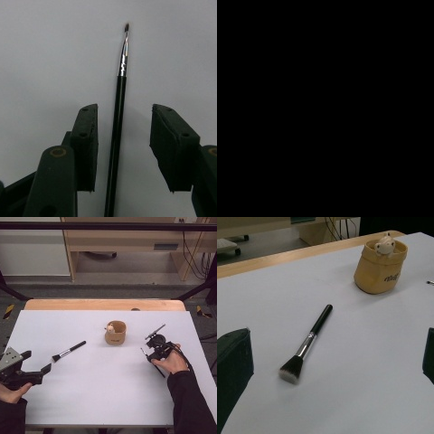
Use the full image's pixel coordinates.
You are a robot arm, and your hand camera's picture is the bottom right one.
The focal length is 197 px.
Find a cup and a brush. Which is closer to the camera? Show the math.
Cup: pixel (380, 267), depth ~ 33.0 cm
Brush: pixel (306, 346), depth ~ 26.0 cm
Comparison: 26.0 < 33.0
Closer: brush
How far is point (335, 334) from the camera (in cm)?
29.0
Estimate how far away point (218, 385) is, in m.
0.066
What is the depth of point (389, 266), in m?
0.330
